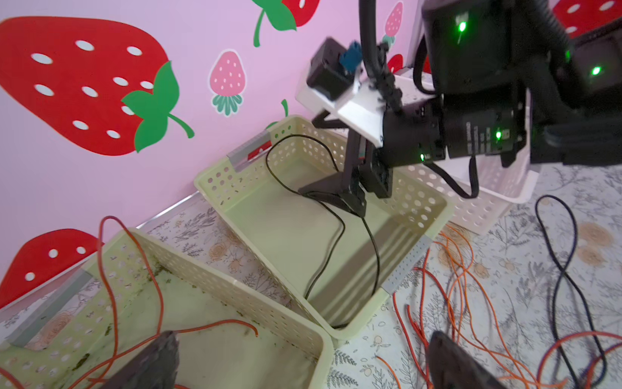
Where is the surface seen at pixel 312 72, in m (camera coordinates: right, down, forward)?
(0.001, -0.089, 0.199)

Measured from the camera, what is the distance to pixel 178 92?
1.272ft

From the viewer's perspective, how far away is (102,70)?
1.038ft

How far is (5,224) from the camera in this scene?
0.322 meters

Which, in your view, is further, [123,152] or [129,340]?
[123,152]

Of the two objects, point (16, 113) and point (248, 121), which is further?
point (248, 121)

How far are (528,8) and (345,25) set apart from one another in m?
0.450

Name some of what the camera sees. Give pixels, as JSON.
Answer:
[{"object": "red cable", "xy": [232, 321]}]

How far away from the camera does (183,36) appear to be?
0.357 meters

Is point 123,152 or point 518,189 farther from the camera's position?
point 123,152

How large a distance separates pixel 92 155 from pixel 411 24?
74.5 centimetres

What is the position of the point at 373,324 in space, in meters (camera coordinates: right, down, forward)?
(0.074, 0.147, 0.306)

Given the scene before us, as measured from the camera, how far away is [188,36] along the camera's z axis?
36.1 centimetres

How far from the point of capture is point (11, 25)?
9.94 inches

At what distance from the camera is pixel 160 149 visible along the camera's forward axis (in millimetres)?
410

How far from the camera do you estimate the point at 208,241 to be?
396 mm

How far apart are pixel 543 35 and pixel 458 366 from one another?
183 millimetres

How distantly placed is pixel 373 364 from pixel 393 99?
26.0 centimetres
